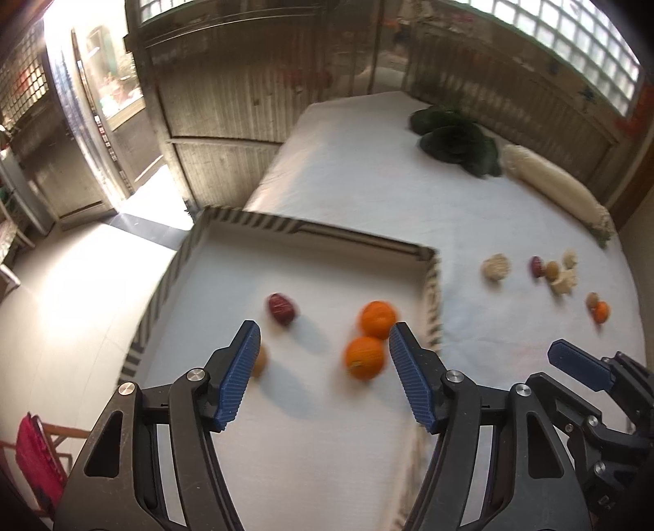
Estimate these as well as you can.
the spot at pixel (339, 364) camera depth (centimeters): 19
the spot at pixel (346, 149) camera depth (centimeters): 34
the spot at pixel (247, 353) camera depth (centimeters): 10
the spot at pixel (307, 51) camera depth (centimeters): 44
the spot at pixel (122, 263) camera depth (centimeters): 112
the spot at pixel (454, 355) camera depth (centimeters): 19
